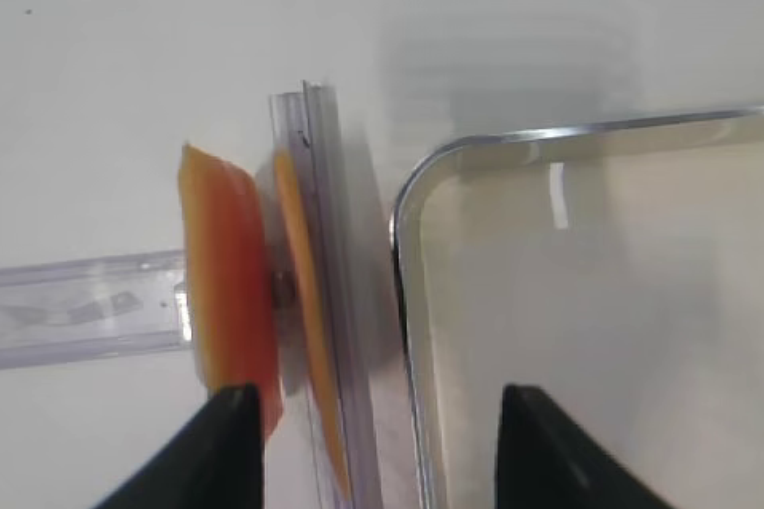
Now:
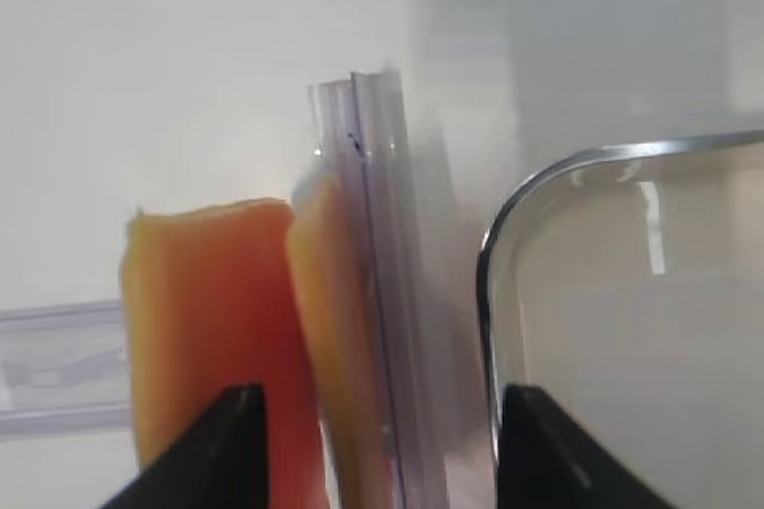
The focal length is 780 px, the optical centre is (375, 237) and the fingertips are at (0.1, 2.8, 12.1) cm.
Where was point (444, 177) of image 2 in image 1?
[367, 165]
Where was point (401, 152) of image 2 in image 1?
[336, 146]
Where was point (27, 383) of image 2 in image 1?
[43, 323]
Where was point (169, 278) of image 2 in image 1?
[206, 203]
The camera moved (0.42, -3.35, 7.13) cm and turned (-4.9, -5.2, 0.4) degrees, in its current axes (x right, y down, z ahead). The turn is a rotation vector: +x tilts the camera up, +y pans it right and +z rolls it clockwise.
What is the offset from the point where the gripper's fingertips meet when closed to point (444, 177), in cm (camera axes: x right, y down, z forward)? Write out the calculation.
In image 1: (367, 165)
Lens distortion: small
Without the rotation = (367, 165) rotated by (4.9, 5.2, -0.4) degrees = (438, 96)
Parallax in y = 96 − 177 = -81 px
Pixels from centre = 96 − 237 = -141 px
Depth = (focal length × move down − pixels from centre × move ahead) ÷ parallax = (780 × (-3.35) − (-141) × 7.13) ÷ (-81) = (-2613 − (-1005.33)) ÷ (-81) = -1607.67 ÷ (-81) = 19.8 cm
Right of the camera = (x − centre x) × depth ÷ focal length = (444 − 375) × 19.8 ÷ 780 = 1.8 cm
Down from the camera = (y − centre y) × depth ÷ focal length = (177 − 237) × 19.8 ÷ 780 = -1.5 cm
From the fingertips = (right, down, depth) − fingertips = (1.8, -1.5, 19.8) − (0.1, 2.8, 12.1) = (1.7, -4.3, 7.7) cm
If I closed now, would that point be between the fingertips? no
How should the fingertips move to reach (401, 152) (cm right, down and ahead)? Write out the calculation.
In image 1: (336, 146)
Lens distortion: small
Without the rotation = (336, 146) rotated by (4.9, 5.2, -0.4) degrees = (406, 78)
Parallax in y = 78 − 152 = -74 px
Pixels from centre = 78 − 237 = -159 px
Depth = (focal length × move down − pixels from centre × move ahead) ÷ parallax = (780 × (-3.35) − (-159) × 7.13) ÷ (-74) = (-2613 − (-1133.67)) ÷ (-74) = -1479.33 ÷ (-74) = 20.0 cm
Right of the camera = (x − centre x) × depth ÷ focal length = (401 − 375) × 20.0 ÷ 780 = 0.7 cm
Down from the camera = (y − centre y) × depth ÷ focal length = (152 − 237) × 20.0 ÷ 780 = -2.2 cm
From the fingertips = (right, down, depth) − fingertips = (0.7, -2.2, 20.0) − (0.1, 2.8, 12.1) = (0.6, -5.0, 7.9) cm
If I closed now, would that point be between the fingertips? no
